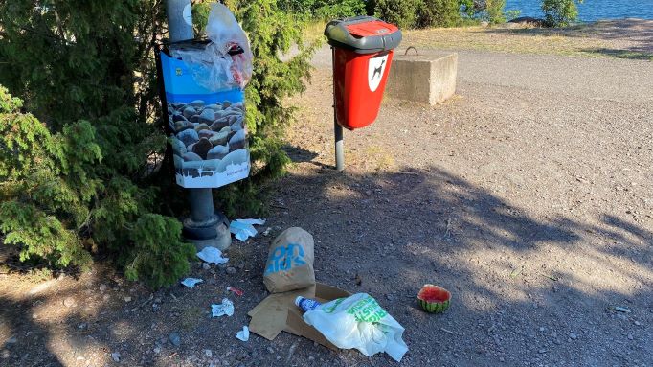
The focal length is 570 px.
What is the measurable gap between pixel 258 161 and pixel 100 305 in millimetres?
1688

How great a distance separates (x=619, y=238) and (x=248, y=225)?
2537 millimetres

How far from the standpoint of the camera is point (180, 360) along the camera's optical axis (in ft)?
9.11

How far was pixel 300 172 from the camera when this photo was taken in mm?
5062

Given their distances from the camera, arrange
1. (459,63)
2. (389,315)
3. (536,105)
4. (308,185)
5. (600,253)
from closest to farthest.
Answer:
(389,315) → (600,253) → (308,185) → (536,105) → (459,63)

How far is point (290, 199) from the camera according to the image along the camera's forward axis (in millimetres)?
4473

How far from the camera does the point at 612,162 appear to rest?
16.8 feet

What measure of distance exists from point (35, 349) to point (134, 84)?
160 cm

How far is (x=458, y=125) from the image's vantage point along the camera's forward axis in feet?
20.6

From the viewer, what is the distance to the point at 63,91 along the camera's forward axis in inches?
124

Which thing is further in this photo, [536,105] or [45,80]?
[536,105]

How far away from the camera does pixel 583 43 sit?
11.9m

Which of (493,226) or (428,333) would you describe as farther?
(493,226)

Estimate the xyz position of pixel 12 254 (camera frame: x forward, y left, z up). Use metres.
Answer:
(3.59, 1.96, -0.44)

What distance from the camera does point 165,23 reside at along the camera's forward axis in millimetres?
3574

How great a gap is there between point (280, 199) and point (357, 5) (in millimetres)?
12907

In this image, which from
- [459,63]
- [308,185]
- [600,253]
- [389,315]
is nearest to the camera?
[389,315]

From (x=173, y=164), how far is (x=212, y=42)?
888 millimetres

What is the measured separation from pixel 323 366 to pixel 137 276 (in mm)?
1092

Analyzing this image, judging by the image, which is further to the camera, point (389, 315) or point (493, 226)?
point (493, 226)

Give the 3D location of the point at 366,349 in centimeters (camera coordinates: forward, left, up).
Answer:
(280, -19, -81)

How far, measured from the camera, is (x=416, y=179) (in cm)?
484

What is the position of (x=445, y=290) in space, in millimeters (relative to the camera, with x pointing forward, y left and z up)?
(3236, -672, -604)
